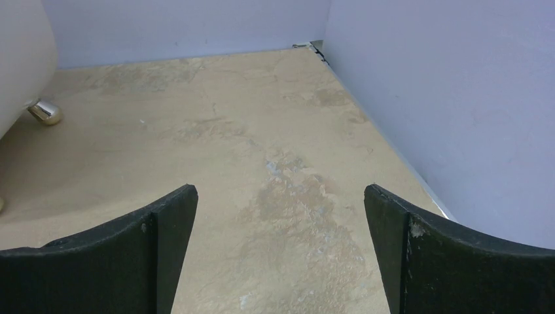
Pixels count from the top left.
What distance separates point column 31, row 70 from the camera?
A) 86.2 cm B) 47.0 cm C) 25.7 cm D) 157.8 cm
C)
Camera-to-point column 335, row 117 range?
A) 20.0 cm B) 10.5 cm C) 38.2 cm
C)
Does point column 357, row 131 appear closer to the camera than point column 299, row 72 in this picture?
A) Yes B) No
A)
